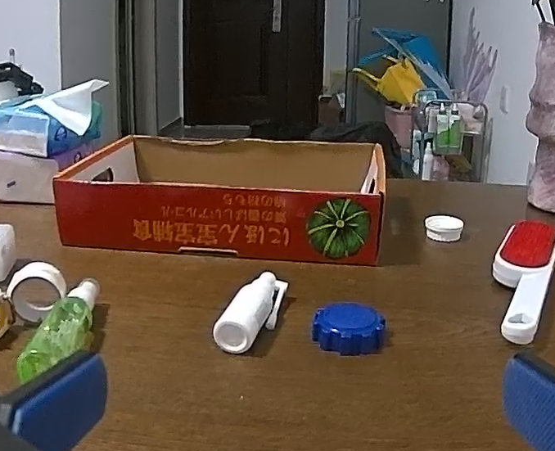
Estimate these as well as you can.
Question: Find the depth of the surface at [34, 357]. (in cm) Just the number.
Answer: 36.2

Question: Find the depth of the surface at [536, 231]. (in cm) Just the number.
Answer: 57.7

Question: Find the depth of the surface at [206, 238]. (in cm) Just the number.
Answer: 58.4

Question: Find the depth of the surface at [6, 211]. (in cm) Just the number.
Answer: 71.6

